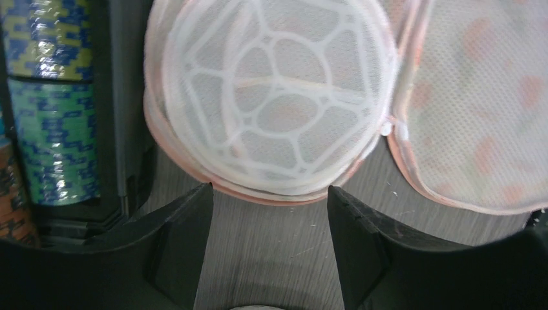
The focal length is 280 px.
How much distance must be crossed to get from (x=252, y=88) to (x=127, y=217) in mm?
118

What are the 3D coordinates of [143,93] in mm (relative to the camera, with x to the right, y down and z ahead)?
(-83, -41, 179)

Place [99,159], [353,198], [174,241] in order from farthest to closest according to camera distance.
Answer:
1. [99,159]
2. [353,198]
3. [174,241]

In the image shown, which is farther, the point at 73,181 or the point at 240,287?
the point at 240,287

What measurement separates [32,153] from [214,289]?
6.92 inches

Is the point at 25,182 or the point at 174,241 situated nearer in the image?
the point at 174,241

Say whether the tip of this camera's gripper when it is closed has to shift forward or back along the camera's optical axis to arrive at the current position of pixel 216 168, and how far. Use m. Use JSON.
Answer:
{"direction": "forward", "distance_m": 0.047}

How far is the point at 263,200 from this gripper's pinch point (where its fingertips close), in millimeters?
64

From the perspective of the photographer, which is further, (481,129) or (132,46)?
(481,129)

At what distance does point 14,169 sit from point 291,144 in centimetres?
15.8

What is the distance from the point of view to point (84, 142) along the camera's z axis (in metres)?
0.156

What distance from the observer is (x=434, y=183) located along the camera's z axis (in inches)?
8.76

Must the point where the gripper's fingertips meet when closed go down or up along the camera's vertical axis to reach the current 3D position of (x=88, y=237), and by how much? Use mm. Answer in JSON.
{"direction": "down", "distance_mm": 34}

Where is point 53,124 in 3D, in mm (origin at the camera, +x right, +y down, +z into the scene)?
(-115, -17, 144)

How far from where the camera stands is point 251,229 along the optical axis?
234 millimetres

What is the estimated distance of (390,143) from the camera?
21.0 cm

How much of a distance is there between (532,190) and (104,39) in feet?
1.056

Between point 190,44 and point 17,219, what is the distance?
13.6 cm

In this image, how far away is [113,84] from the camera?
151 mm

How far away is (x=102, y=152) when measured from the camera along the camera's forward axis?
0.164 m

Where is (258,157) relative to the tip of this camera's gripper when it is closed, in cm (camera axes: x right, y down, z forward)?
(-0.8, -1.7, 4.6)

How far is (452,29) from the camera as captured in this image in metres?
0.187

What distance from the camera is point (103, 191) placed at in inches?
6.76

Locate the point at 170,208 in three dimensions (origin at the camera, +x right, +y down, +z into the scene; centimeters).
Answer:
(-3.9, 2.0, 10.5)

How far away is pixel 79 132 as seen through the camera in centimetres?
15.2

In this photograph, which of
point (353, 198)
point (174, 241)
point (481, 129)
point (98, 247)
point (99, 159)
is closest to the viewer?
point (98, 247)

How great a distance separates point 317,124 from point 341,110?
0.019m
